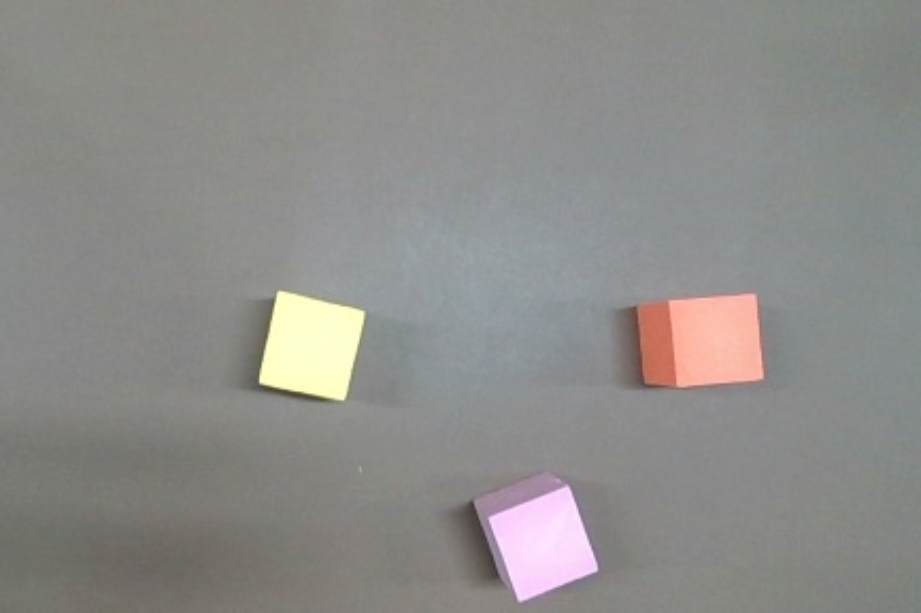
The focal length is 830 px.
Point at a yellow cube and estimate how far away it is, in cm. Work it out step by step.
Location: (313, 335)
Endpoints: (300, 392), (321, 300)
Span in the image = √((321 - 300)² + (392 - 300)²) = 94 px
Real span ≈ 6.1 cm
Depth = focal length · real span / span in the image = 830 · 6.1 / 94 = 53.9 cm
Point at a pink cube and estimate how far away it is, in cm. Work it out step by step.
Location: (530, 518)
Endpoints: (517, 484), (555, 586)
Span in the image = √((555 - 517)² + (586 - 484)²) = 109 px
Real span ≈ 7.3 cm
Depth = focal length · real span / span in the image = 830 · 7.3 / 109 = 55.6 cm
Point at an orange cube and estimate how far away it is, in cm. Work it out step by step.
Location: (700, 341)
Endpoints: (640, 346), (761, 336)
Span in the image = √((761 - 640)² + (346 - 336)²) = 121 px
Real span ≈ 8.0 cm
Depth = focal length · real span / span in the image = 830 · 8.0 / 121 = 54.9 cm
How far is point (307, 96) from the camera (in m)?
0.596
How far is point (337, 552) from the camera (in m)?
0.603
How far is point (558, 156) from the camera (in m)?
0.607
